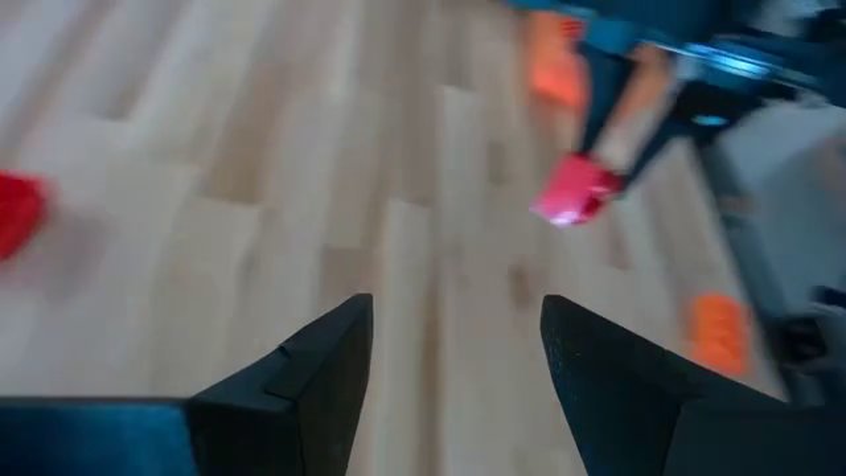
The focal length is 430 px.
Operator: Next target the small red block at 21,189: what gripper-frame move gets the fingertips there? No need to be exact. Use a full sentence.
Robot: The arm brings its fingertips to the small red block at 21,189 by translating the gripper 0.22 m left, 0.01 m up and 0.12 m forward.
